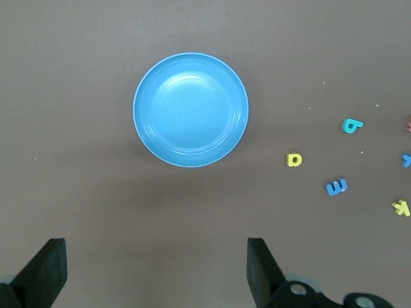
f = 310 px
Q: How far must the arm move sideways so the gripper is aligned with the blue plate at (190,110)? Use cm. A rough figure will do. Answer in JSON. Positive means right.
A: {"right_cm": 3}
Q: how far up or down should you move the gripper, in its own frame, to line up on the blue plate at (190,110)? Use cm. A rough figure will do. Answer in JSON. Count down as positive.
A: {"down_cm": -6}
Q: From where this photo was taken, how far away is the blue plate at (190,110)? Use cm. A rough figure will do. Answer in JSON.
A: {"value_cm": 54}
